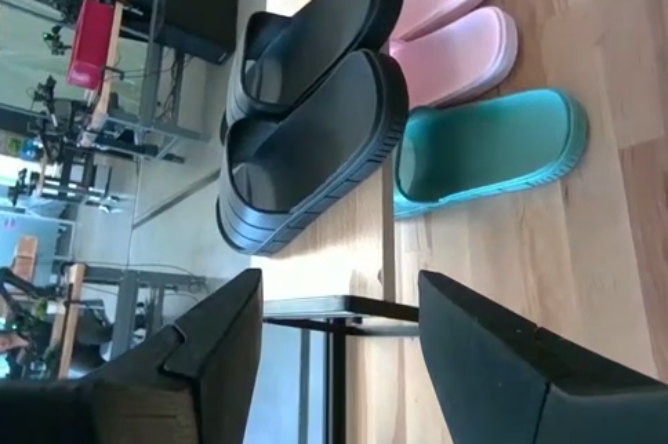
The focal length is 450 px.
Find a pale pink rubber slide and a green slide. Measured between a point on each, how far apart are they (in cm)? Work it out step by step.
Pale pink rubber slide: at (456, 64), depth ≈ 43.9 cm
Green slide: at (494, 146), depth ≈ 38.9 cm
Gap in the image plane ≈ 9.1 cm
Depth gap = 43.9 − 38.9 = 5.0 cm
Distance = √(gap in the image plane² + depth gap²) = √(9.1² + 5.0²) = 10.4 cm
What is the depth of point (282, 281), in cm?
41.9
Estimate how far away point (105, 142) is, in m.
3.51
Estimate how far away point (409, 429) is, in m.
0.45
